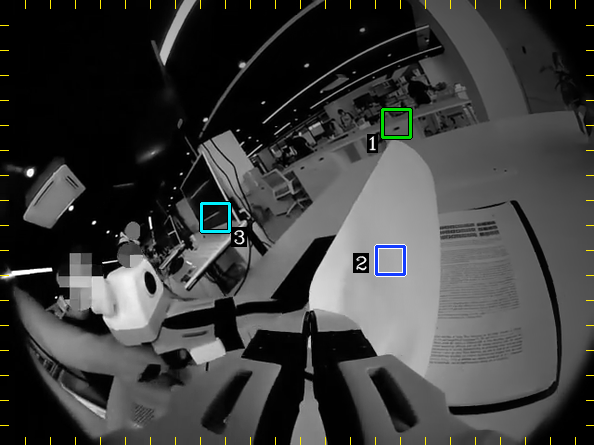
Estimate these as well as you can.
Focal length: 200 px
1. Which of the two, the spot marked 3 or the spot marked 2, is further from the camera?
the spot marked 3
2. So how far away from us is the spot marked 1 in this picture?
188 cm
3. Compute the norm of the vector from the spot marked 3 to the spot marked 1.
221 cm
